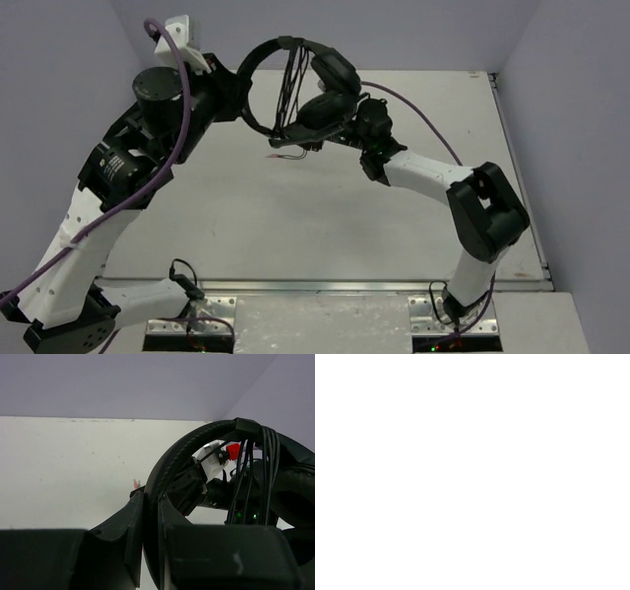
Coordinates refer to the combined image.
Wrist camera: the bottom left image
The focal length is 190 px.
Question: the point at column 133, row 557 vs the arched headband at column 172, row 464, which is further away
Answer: the arched headband at column 172, row 464

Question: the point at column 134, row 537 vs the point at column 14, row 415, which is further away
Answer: the point at column 14, row 415

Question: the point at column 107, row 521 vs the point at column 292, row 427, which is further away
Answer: the point at column 292, row 427

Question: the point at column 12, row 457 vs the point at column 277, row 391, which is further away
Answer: the point at column 277, row 391

